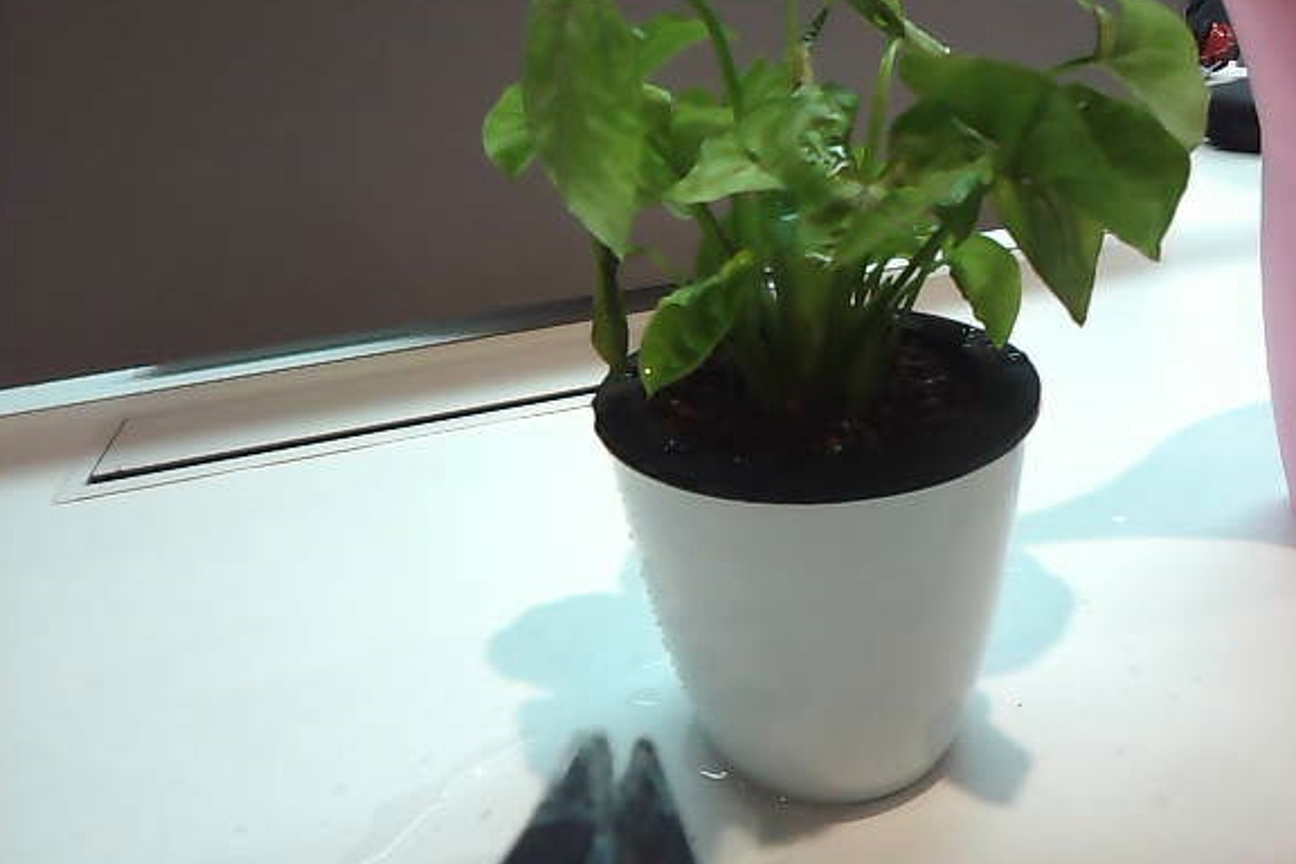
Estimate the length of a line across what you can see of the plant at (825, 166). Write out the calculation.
Real span ≈ 13.9 cm
Edges: (523, 68), (1096, 255)
Span in pixels = √((1096 - 523)² + (255 - 68)²) = 603 px
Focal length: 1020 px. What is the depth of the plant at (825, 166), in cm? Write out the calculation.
Depth = focal length × real span / span in pixels = 1020 × 13.9 / 603 = 23.5 cm
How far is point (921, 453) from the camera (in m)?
0.264
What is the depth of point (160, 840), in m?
0.330
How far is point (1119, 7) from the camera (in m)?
0.284
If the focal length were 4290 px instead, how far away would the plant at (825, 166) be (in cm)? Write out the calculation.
Depth = focal length × real span / span in pixels = 4290 × 13.9 / 603 = 98.9 cm
